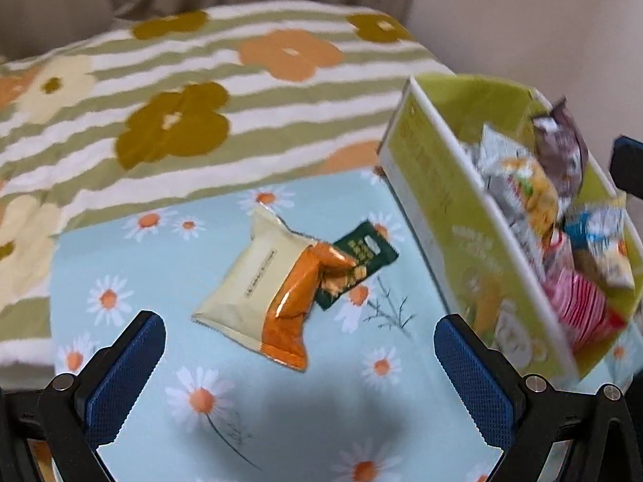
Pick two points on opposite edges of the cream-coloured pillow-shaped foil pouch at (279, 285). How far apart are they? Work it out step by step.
Physical size ≈ 10.7 cm
Edge pixels: (245, 348), (307, 236)
Size in the image = sqrt((307 - 245)^2 + (348 - 236)^2) = 128 px
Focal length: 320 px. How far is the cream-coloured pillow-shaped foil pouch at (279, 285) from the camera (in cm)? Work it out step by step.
Depth = focal length * physical size / size in the image = 320 * 10.7 / 128 = 26.8 cm
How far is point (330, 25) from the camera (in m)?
0.931
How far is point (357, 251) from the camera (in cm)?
31.1
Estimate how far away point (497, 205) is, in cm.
20.4
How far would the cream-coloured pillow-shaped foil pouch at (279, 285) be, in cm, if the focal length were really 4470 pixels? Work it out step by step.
Depth = focal length * physical size / size in the image = 4470 * 10.7 / 128 = 373.7 cm
